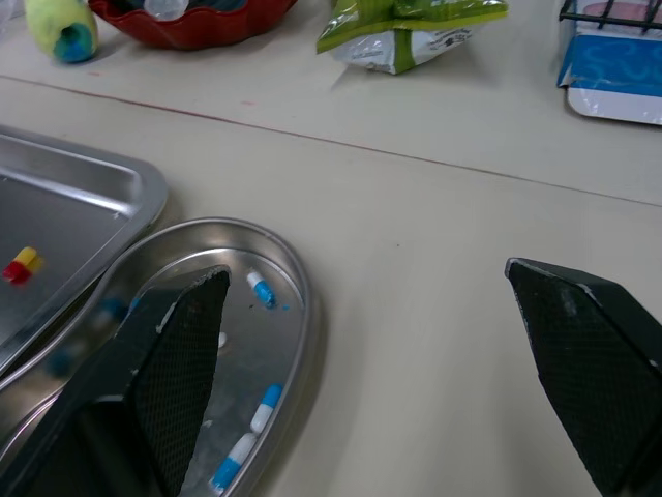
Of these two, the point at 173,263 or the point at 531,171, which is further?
the point at 531,171

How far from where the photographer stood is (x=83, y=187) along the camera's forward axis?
0.910ft

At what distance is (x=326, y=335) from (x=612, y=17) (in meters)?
0.34

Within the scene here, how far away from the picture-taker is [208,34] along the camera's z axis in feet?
1.29

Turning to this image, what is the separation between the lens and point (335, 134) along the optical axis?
0.30 meters

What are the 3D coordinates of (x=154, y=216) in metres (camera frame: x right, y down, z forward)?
(-0.100, -0.019, 0.226)

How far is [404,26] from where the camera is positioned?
0.32 m

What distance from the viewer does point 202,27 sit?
0.39m

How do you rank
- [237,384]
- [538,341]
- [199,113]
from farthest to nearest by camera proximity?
[199,113], [237,384], [538,341]

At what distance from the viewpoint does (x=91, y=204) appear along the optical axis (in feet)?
0.89

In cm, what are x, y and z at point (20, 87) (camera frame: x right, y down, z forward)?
(-30.6, -16.0, 38.9)

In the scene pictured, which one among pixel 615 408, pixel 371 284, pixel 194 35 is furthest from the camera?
pixel 194 35

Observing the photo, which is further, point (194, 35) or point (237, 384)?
point (194, 35)

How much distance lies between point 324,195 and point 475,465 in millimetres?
168

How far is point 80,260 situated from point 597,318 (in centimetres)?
25.6

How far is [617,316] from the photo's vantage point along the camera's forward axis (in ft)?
0.22

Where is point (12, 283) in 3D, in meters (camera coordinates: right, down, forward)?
(-0.182, 0.019, 0.226)

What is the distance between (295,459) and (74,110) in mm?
356

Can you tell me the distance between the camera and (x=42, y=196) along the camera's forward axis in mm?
280

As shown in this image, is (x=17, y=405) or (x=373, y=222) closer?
(x=17, y=405)

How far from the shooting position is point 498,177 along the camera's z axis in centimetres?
26.0

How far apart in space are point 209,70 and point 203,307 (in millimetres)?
371

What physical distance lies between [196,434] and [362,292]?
0.13 meters
